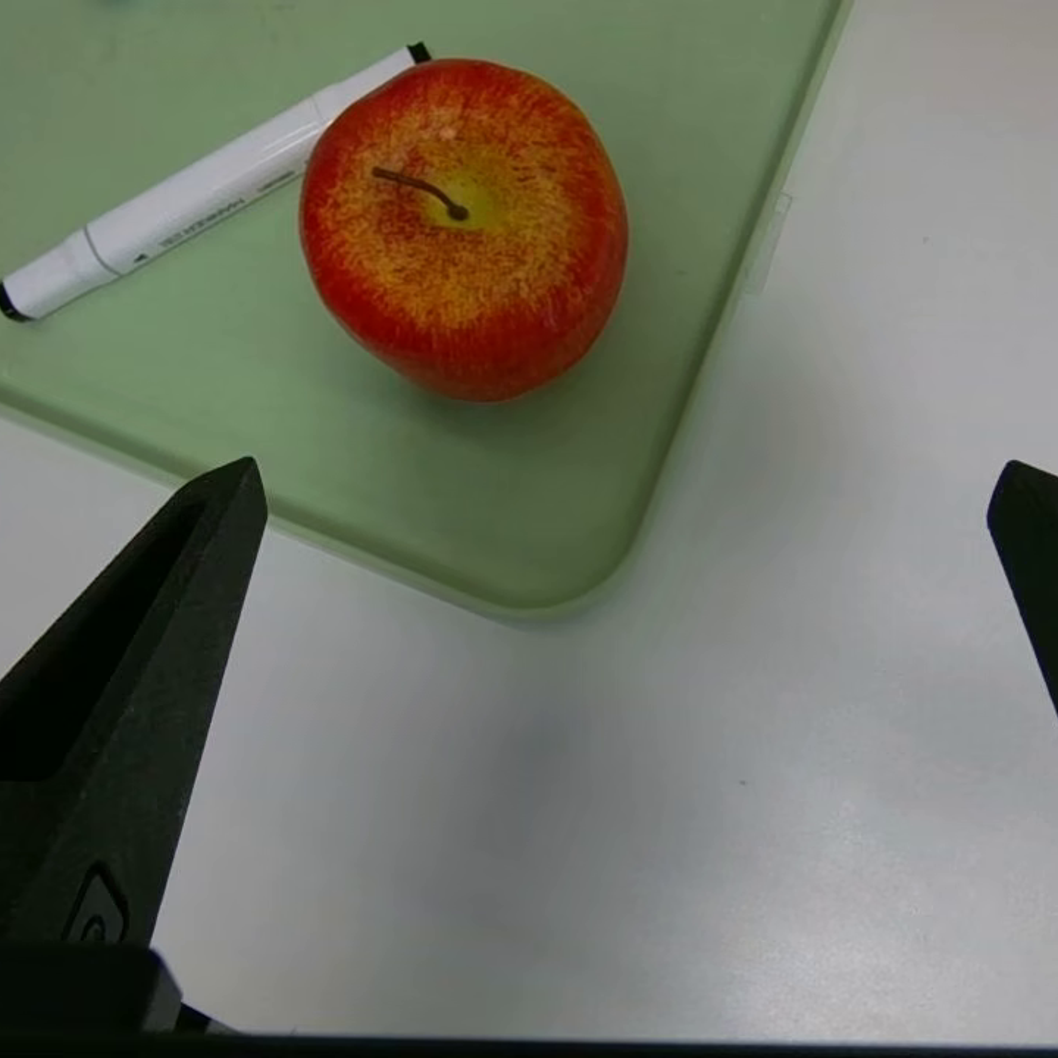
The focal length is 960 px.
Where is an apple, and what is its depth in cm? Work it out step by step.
Location: (465, 200)
Edge pixels: (378, 90), (558, 373)
Span in the image = √((558 − 378)² + (373 − 90)²) = 335 px
Real span ≈ 7.6 cm
Distance from the camera = focal length × real span ÷ span in the image = 960 × 7.6 ÷ 335 = 21.8 cm
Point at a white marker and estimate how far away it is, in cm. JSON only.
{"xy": [262, 159], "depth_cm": 28.0}
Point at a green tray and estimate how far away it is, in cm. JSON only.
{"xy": [59, 97], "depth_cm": 30.9}
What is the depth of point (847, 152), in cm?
26.7
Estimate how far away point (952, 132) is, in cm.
26.3
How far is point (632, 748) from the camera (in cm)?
26.4
